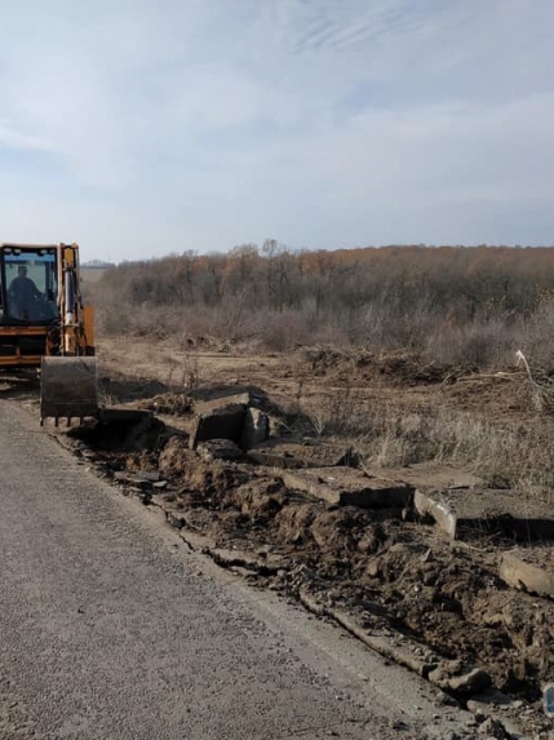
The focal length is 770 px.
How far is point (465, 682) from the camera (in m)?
4.23
